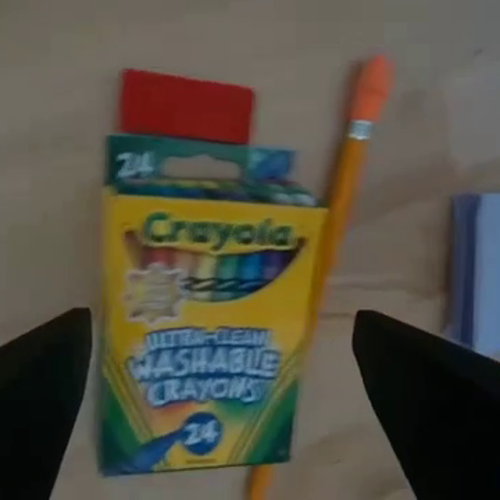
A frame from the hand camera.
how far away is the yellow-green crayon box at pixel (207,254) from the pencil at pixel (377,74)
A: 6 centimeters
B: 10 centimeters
B
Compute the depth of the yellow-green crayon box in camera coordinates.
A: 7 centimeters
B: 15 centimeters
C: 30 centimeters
B
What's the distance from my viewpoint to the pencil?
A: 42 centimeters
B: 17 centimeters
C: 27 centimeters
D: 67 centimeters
B
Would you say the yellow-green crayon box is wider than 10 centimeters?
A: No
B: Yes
A
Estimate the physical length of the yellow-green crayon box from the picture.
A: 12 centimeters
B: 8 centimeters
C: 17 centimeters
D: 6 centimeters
A
